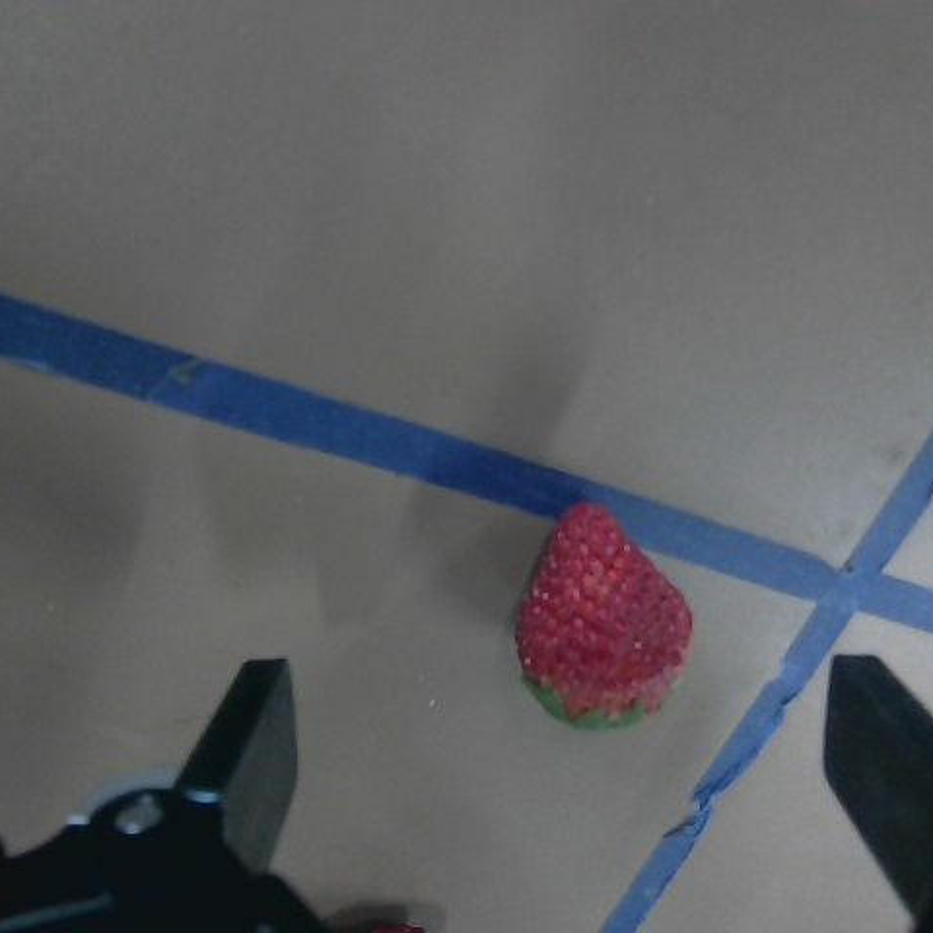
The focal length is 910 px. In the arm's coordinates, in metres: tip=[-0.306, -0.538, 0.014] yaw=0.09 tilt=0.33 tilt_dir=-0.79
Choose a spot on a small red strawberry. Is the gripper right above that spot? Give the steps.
Small red strawberry: pixel (603, 636)
Spot straight below the gripper: (556, 684)
Gap right in the image ≈ 0.007 m
Gap up in the image ≈ 0.010 m
Image right, in the arm's axes = (cos(yaw), sin(yaw)) = (cos(0.09), sin(0.09)) = (0.996, 0.090)
Image up, in the arm's axes = (-sin(yaw), cos(yaw)) = (-0.090, 0.996)
Move = gap right × image right + gap up × image up = 0.007 × (0.996, 0.090) + 0.010 × (-0.090, 0.996) = (0.006, 0.011) m
Target = tip + move = (-0.306, -0.538) + (0.006, 0.011) = (-0.300, -0.527) m
Distance to move = √(0.006² + 0.011²) = 0.013 m
Lined up (within 0.02 m)? 0.013 < 0.02, so yes
